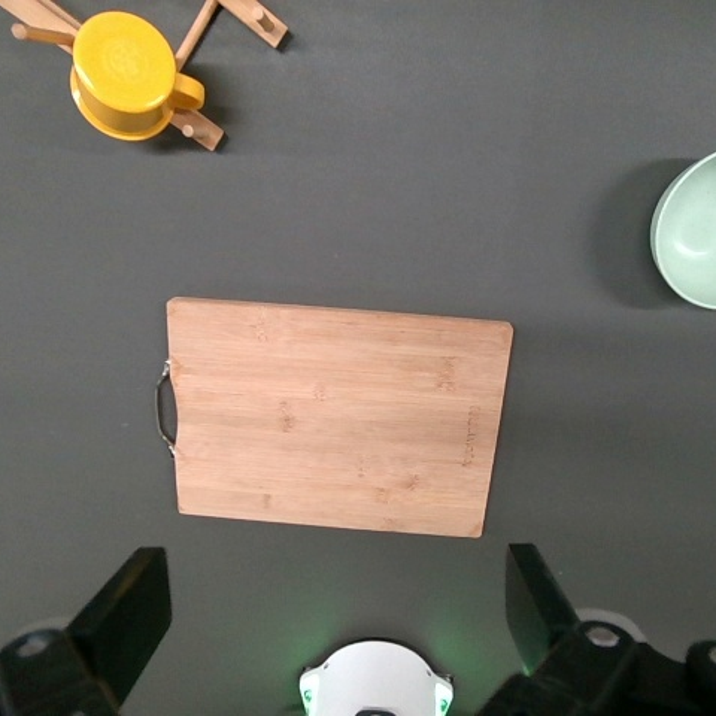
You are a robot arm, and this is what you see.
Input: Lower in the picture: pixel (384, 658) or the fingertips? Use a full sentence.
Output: In the picture, pixel (384, 658) appears lower than the fingertips.
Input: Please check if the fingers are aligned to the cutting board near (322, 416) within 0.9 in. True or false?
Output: False
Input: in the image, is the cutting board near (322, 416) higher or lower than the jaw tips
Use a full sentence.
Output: In the image, the cutting board near (322, 416) appears higher than the jaw tips.
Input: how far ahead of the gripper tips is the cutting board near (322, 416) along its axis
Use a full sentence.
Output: The forward distance from the fingertips along the tool axis to the cutting board near (322, 416) is 41.8 cm.
